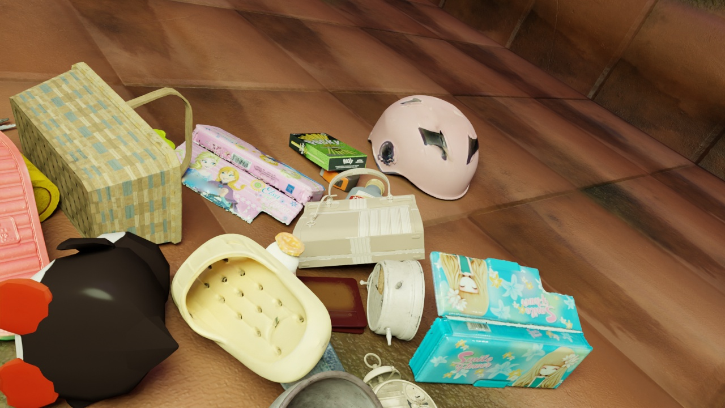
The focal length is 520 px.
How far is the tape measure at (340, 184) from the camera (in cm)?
94.8
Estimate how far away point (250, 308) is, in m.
0.49
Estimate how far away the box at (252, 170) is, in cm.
82.9
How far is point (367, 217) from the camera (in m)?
0.75
